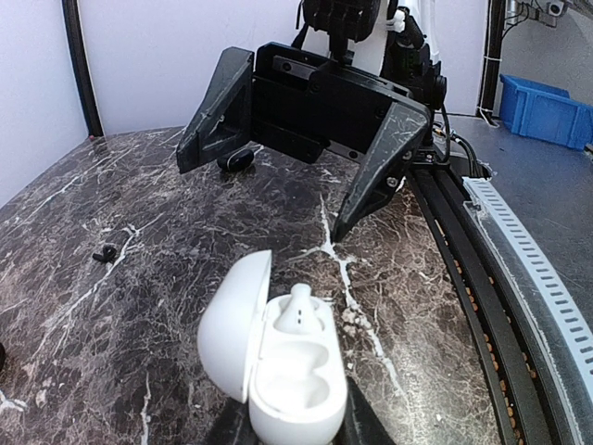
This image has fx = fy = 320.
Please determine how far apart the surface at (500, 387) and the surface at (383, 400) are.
16.7 centimetres
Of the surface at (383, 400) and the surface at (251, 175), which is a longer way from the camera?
the surface at (251, 175)
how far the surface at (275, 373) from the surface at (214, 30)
72.5 centimetres
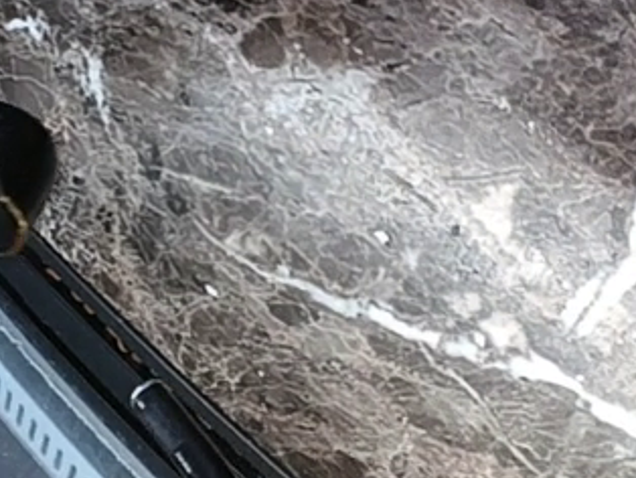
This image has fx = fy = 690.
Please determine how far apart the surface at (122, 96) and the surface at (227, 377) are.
11.0 centimetres
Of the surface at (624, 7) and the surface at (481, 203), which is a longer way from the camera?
the surface at (481, 203)
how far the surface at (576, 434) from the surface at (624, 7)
11.3 centimetres
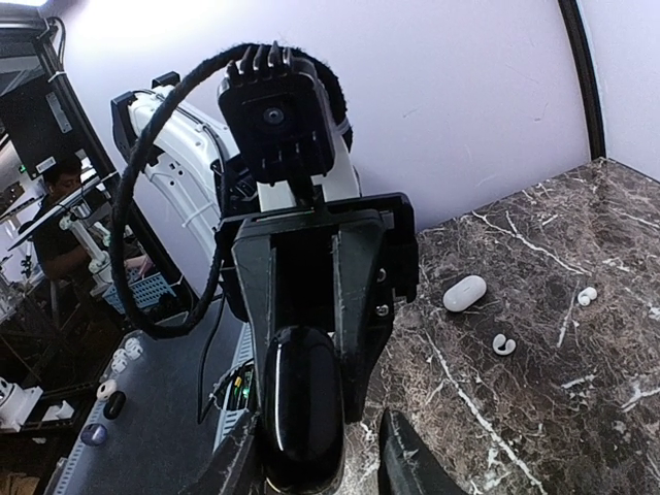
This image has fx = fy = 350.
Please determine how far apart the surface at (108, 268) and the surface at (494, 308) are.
126.7 centimetres
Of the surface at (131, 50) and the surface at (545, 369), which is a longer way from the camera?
the surface at (131, 50)
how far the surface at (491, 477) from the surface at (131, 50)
82.7 centimetres
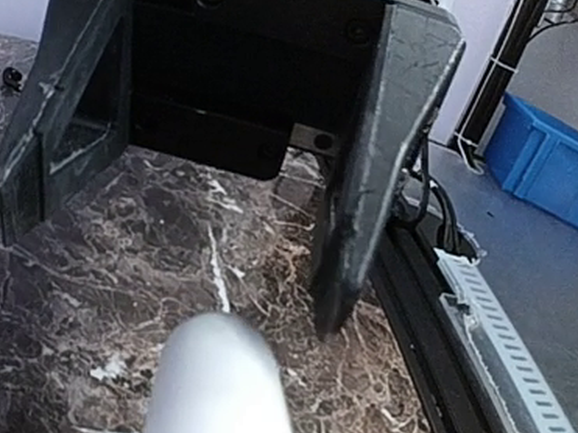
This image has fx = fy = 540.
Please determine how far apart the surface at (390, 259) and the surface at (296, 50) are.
29.4 centimetres
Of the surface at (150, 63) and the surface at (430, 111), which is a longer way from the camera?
the surface at (150, 63)
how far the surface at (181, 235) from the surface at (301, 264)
8.3 centimetres
